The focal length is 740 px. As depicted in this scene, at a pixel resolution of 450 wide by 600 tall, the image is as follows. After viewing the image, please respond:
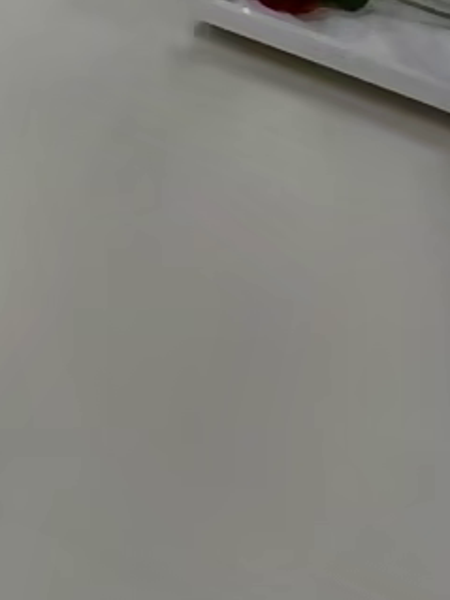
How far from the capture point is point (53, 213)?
0.49 metres

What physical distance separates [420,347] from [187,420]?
0.17m

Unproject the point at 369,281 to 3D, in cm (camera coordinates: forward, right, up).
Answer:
(51.9, 9.9, 1.3)

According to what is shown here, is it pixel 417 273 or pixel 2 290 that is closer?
pixel 2 290

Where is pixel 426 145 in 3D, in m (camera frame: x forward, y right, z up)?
(0.647, 0.170, 0.131)

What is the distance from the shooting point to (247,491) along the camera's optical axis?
0.39m

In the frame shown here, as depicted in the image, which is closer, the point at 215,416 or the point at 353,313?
the point at 215,416

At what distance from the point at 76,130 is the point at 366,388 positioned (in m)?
0.29

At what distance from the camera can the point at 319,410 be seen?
0.44 m

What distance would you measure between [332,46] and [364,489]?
1.328 ft

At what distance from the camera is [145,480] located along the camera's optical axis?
0.38m

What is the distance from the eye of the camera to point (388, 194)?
589 millimetres

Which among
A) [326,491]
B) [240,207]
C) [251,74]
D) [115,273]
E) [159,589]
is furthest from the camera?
[251,74]

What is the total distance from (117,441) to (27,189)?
7.99 inches

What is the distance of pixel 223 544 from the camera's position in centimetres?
36.8

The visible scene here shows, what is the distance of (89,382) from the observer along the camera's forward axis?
1.347 feet

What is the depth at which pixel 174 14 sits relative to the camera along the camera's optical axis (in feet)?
2.30

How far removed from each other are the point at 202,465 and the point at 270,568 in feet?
0.21

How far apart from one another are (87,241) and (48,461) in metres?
0.16

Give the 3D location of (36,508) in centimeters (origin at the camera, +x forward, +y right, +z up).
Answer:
(35.6, -9.3, -10.3)

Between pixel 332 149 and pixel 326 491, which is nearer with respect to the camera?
pixel 326 491

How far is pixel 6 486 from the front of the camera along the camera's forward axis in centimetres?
35.9

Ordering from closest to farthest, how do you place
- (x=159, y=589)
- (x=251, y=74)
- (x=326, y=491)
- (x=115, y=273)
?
(x=159, y=589) < (x=326, y=491) < (x=115, y=273) < (x=251, y=74)
